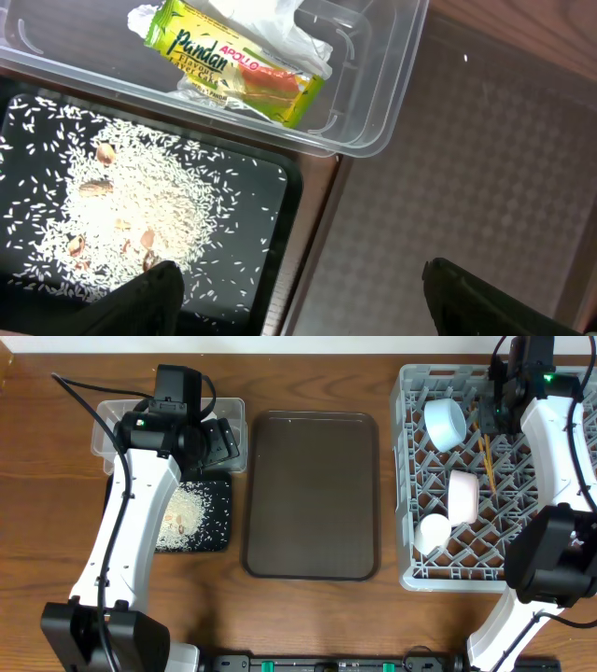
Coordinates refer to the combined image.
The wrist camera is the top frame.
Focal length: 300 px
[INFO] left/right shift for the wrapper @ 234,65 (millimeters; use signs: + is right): -54
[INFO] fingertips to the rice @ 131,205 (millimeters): 234
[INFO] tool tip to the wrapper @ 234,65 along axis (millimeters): 187
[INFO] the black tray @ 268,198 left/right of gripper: left
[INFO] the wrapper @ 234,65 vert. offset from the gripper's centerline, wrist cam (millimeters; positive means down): -39
